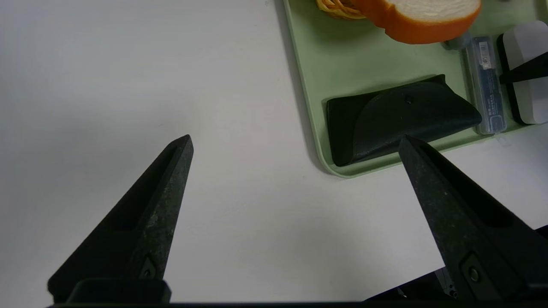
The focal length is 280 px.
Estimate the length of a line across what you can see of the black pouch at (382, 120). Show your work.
Actual size ≈ 16.0 cm
Endpoints: (328, 134), (465, 100)
Apparent size = √((465 − 328)² + (134 − 100)²) = 141 px
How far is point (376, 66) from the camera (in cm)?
31.9
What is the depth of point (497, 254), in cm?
6.7
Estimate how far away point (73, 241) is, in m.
0.24
